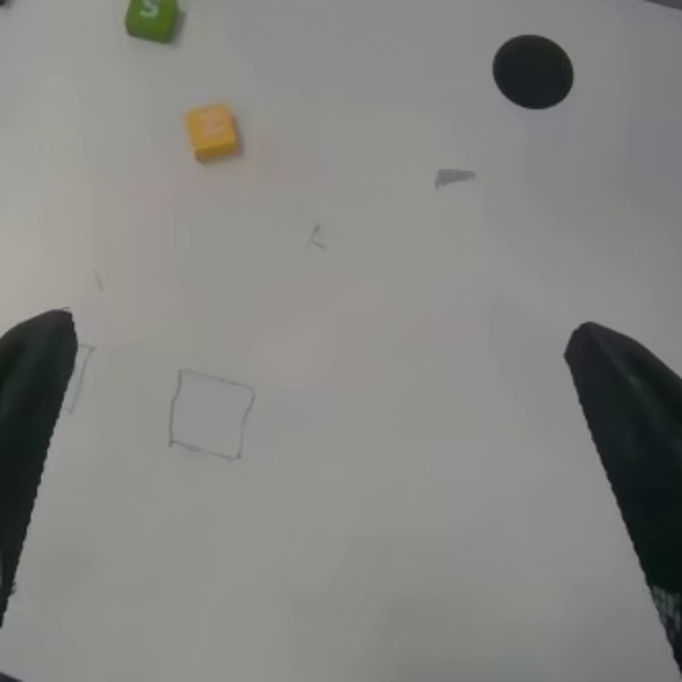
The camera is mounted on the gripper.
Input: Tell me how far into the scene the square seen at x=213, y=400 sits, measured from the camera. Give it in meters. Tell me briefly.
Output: Along the camera's viewing axis, the square seen at x=213, y=400 is 0.433 m out.
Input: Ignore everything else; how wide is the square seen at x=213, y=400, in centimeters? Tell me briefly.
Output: The width of the square seen at x=213, y=400 is 4.8 cm.
